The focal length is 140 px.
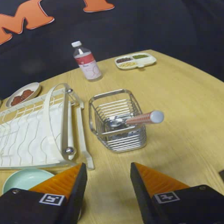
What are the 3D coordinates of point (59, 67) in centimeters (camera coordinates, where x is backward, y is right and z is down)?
(-64.3, -25.6, -25.7)

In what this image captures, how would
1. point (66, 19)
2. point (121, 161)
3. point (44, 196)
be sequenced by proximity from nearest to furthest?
point (44, 196), point (121, 161), point (66, 19)

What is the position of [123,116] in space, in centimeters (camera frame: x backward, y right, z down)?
(-32.6, 2.7, 1.1)

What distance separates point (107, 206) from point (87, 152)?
0.129 metres

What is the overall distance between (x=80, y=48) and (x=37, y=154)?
0.375m

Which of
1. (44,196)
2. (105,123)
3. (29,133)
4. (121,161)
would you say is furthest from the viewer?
(29,133)

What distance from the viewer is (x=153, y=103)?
355 mm

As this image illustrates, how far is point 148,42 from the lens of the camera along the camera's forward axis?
0.630 metres

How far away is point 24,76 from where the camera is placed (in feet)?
2.064

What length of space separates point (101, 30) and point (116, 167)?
2.081 ft

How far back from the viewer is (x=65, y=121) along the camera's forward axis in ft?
0.863

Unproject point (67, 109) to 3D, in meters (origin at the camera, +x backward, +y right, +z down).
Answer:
(-0.300, -0.096, -0.006)

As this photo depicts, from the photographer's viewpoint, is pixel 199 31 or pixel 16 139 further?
pixel 199 31

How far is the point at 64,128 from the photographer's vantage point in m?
0.239

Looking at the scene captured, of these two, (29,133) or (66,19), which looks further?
(66,19)

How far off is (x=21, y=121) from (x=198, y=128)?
1.694 ft

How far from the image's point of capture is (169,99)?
350 mm

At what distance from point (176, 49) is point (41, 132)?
0.785 m

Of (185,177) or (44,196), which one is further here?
(185,177)

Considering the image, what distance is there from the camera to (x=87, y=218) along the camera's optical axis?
0.181 meters

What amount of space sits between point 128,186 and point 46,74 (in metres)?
0.678

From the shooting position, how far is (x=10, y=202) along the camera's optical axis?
0.184 ft

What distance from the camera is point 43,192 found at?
84 millimetres
